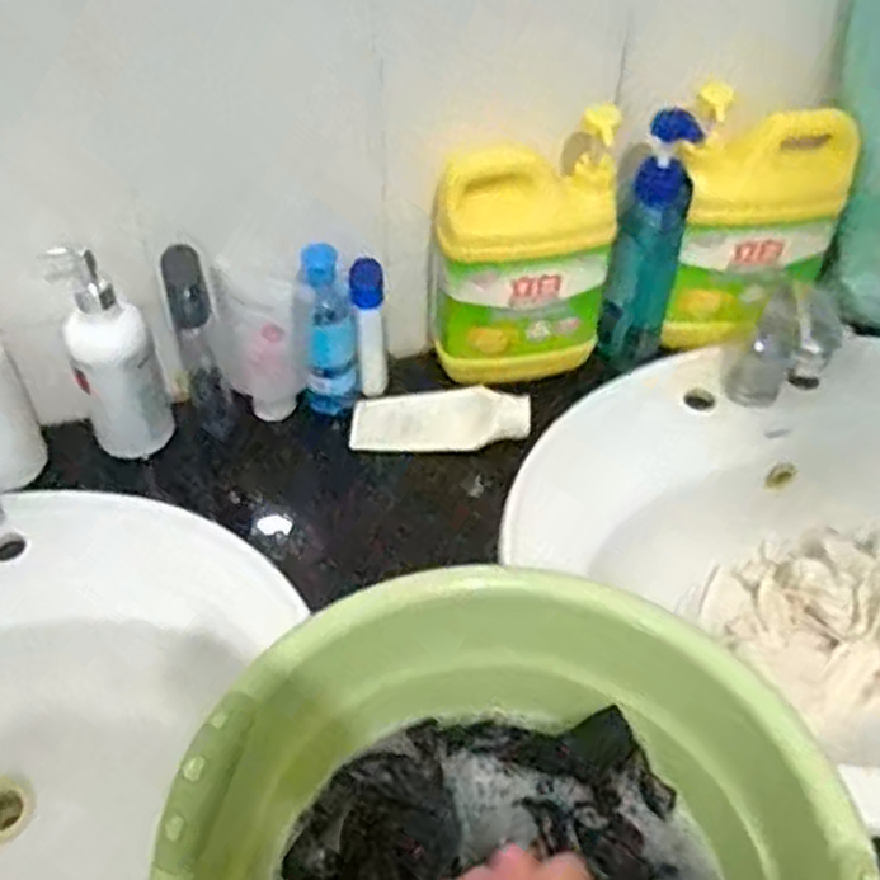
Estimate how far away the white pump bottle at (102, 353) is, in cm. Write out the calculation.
Edge pixels: (83, 248), (142, 460)
Actual size ≈ 18.1 cm
Size in pixels = sqrt((142 - 83)^2 + (460 - 248)^2) = 220 px
Focal length ≈ 980 px
Distance from the camera = focal length * actual size / size in pixels = 980 * 18.1 / 220 = 80.6 cm
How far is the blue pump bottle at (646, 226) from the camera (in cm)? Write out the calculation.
Edge pixels: (675, 107), (621, 372)
Actual size ≈ 22.9 cm
Size in pixels = sqrt((675 - 621)^2 + (372 - 107)^2) = 270 px
Distance from the camera = focal length * actual size / size in pixels = 980 * 22.9 / 270 = 83.1 cm
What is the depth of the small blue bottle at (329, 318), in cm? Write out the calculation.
Edge pixels: (324, 242), (333, 417)
Actual size ≈ 14.9 cm
Size in pixels = sqrt((333 - 324)^2 + (417 - 242)^2) = 175 px
Distance from the camera = focal length * actual size / size in pixels = 980 * 14.9 / 175 = 83.4 cm
